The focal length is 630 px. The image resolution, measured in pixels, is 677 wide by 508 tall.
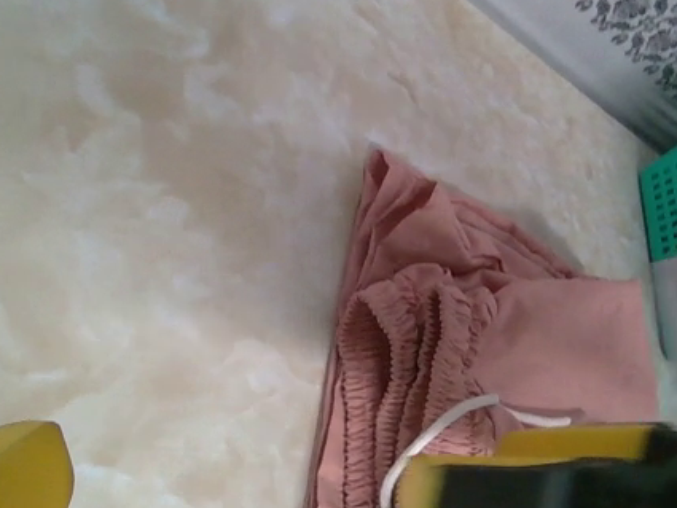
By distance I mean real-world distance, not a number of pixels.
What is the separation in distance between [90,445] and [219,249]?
0.324 ft

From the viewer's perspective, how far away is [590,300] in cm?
39.9

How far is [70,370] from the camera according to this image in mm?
246

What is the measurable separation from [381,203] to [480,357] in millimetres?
104

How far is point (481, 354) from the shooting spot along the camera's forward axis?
14.04 inches

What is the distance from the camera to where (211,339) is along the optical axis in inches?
11.19

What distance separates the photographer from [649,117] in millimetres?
639

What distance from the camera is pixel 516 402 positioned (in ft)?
1.186

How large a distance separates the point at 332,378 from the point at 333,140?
133 millimetres

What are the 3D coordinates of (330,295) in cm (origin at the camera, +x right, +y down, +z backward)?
(-0.4, 2.2, -33.1)

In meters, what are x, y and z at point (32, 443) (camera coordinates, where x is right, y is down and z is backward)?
(-0.042, 0.026, -0.089)

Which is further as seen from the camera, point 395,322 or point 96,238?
point 395,322

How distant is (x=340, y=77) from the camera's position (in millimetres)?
372

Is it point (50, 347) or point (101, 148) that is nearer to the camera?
point (50, 347)

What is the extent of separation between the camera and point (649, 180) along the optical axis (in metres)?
0.587

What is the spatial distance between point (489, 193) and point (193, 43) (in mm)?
229

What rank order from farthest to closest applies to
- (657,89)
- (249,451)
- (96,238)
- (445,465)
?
(657,89) → (249,451) → (96,238) → (445,465)

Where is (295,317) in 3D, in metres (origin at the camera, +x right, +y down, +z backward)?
(-0.021, 0.031, -0.315)

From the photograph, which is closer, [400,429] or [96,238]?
[96,238]

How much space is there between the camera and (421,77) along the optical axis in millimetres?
420

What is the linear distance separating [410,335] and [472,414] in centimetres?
4.8

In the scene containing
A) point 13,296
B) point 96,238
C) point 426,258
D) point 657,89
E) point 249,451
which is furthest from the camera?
point 657,89

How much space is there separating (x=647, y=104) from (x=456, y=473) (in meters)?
0.579
